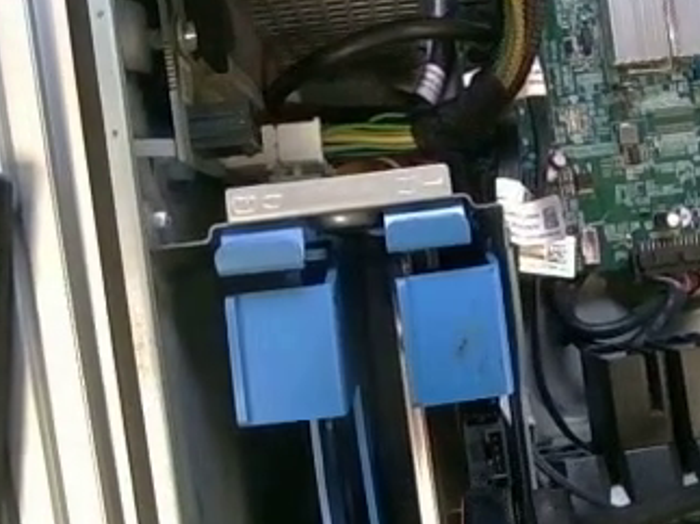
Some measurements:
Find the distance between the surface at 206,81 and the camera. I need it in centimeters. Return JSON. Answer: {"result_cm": 20.4}
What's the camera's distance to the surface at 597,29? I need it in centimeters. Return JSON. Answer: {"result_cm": 30.3}
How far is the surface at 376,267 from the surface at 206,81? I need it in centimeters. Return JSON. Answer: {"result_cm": 5.9}
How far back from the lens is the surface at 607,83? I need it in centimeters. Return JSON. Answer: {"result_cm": 30.3}
